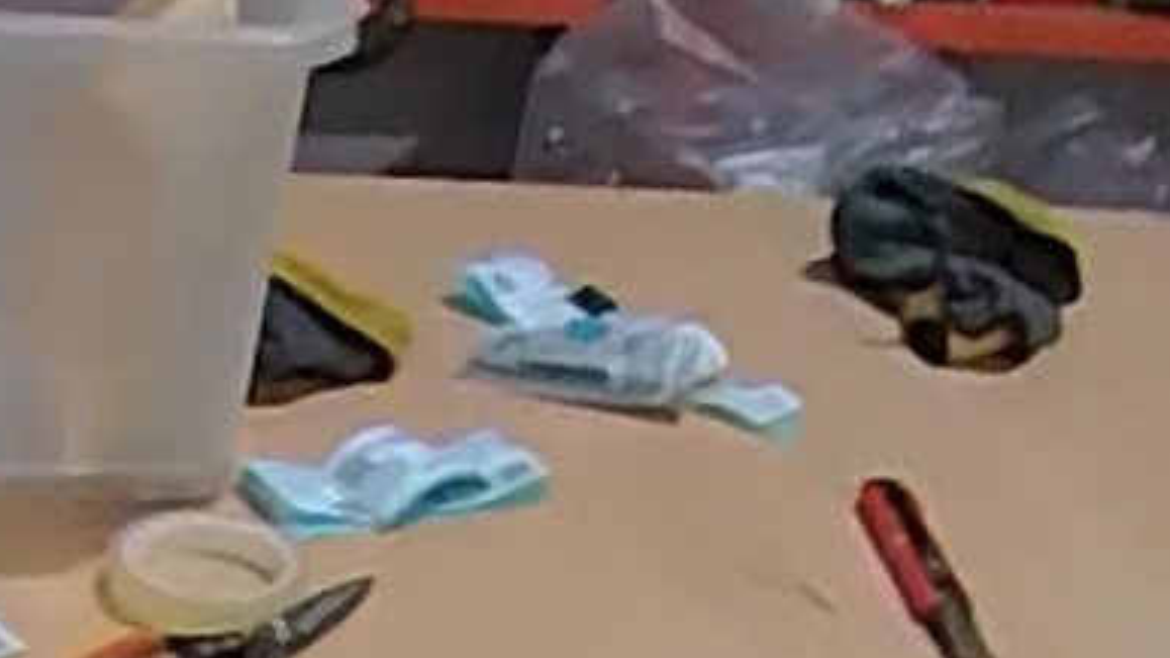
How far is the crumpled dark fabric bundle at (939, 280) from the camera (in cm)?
149.5
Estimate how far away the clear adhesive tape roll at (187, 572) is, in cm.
111.3
